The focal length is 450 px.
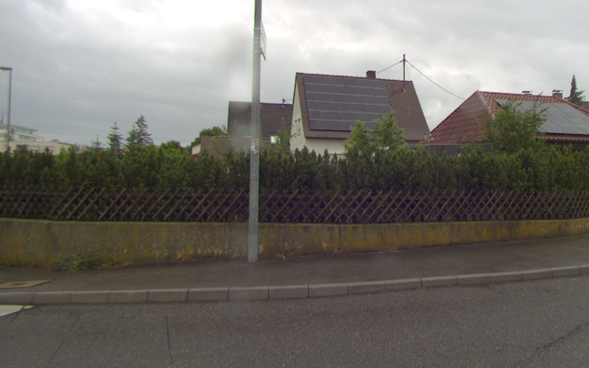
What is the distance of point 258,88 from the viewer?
743 cm

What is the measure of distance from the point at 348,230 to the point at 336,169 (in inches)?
49.0

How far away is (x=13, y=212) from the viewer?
8880 millimetres

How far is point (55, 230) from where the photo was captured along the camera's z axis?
8325 mm

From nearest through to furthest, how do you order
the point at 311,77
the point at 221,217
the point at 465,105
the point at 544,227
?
1. the point at 221,217
2. the point at 544,227
3. the point at 465,105
4. the point at 311,77

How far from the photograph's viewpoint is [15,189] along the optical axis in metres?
9.08

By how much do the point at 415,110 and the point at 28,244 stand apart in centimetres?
2865

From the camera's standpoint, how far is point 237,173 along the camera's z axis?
27.7ft

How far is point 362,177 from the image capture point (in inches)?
316

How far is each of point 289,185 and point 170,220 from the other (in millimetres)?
2132

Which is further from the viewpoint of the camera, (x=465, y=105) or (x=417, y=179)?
(x=465, y=105)

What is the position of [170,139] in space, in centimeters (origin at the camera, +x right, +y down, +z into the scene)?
(-1075, -382, 4097)

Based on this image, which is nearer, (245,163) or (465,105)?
(245,163)

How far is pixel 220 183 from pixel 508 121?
9428 millimetres

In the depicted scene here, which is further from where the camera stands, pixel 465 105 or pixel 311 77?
pixel 311 77

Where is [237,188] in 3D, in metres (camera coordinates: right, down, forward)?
(-1.02, 0.06, 8.43)

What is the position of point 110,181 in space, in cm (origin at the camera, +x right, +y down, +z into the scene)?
(-320, -6, 841)

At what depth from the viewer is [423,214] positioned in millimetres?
8300

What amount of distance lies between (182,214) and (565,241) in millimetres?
7115

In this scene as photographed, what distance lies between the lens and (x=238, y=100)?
177ft

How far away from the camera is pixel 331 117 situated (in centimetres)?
3103

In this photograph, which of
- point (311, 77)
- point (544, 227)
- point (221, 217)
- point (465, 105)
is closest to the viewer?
point (221, 217)

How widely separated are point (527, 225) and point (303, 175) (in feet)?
14.9
